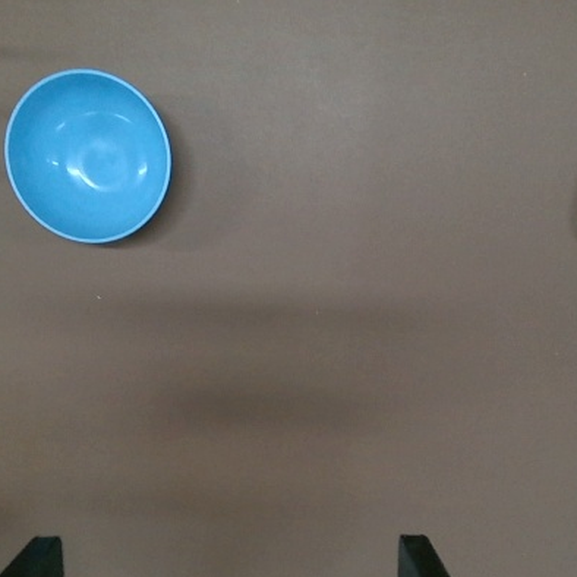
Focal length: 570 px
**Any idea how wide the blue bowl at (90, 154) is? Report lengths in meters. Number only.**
0.132

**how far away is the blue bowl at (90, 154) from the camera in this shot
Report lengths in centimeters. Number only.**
48.9

